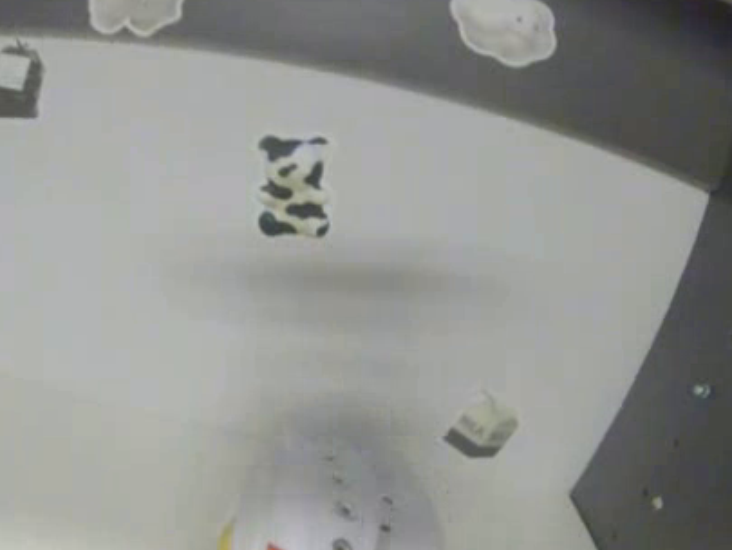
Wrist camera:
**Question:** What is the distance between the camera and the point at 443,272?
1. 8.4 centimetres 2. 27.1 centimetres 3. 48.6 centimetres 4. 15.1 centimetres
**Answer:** 2

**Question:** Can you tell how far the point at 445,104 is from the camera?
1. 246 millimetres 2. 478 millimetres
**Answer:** 1

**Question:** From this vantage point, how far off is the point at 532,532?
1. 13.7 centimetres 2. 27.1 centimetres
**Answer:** 2

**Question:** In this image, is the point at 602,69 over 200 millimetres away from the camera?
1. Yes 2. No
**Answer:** 1

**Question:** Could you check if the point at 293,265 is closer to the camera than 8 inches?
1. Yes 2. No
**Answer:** 2

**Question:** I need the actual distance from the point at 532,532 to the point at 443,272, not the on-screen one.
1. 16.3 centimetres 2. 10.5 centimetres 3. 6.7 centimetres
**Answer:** 1

